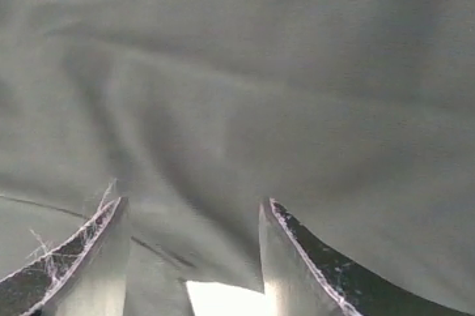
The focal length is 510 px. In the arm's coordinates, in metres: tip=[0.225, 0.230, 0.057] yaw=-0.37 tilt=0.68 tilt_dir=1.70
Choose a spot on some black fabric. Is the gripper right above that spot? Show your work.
Black fabric: at (355, 24)
Spot straight below the gripper: (238, 165)
Offset right in the picture ≈ 0.038 m
Offset up in the picture ≈ 0.052 m
Picture right, in the arm's axes = (cos(yaw), sin(yaw)) = (cos(-0.37), sin(-0.37)) = (0.932, -0.362)
Picture up, in the arm's axes = (-sin(yaw), cos(yaw)) = (0.362, 0.932)
Move = offset right × picture right + offset up × picture up = 0.038 × (0.932, -0.362) + 0.052 × (0.362, 0.932) = (0.054, 0.035) m
New position = tip + move = (0.225, 0.230) + (0.054, 0.035) = (0.279, 0.265) m
Length of the move = √(0.054² + 0.035²) = 0.064 m
Lined up (within 0.02 m)? 0.064 ≥ 0.02, so no
